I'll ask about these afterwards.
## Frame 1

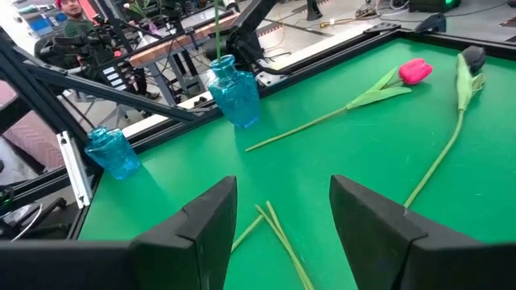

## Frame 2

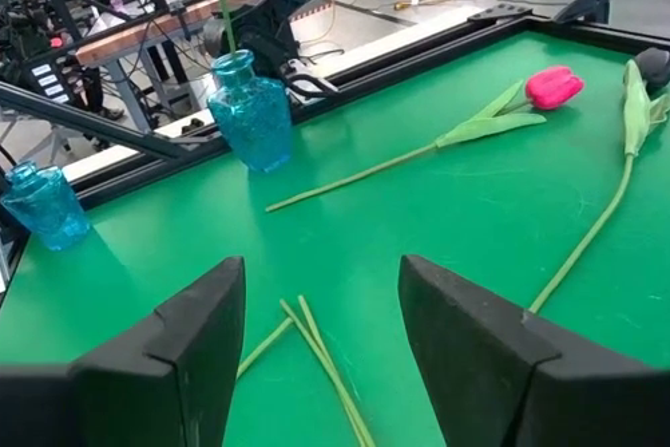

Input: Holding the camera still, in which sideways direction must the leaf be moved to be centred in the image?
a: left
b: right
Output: a
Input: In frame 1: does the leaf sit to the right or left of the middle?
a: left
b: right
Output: b
